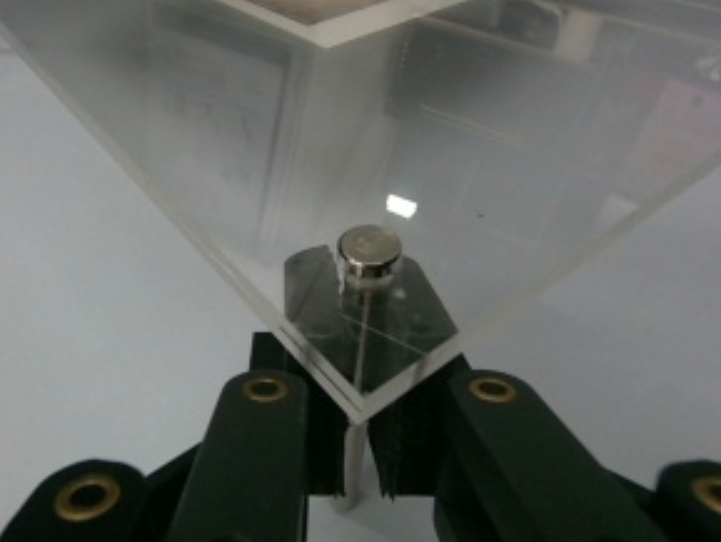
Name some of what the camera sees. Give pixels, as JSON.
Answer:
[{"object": "metal cap", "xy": [365, 248]}]

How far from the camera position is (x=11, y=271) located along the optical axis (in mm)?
170

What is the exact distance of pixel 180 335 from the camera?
149 millimetres

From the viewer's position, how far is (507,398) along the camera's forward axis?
71 millimetres

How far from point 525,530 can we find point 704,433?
0.095 meters

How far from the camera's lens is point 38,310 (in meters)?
0.160

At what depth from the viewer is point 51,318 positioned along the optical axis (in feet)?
0.518

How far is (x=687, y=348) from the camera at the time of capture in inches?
5.45

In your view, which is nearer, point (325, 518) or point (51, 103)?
point (325, 518)

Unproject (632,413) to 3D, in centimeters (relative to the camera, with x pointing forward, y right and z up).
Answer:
(12.9, 6.0, -3.2)

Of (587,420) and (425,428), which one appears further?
(587,420)

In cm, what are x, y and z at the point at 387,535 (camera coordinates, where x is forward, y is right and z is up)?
(11.0, 0.5, -5.3)

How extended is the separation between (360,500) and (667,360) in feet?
0.275

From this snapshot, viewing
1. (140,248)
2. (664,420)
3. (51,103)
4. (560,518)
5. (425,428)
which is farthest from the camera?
(51,103)

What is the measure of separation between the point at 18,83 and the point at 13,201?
91mm

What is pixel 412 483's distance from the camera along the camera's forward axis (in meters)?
0.079

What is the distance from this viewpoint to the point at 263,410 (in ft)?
0.214
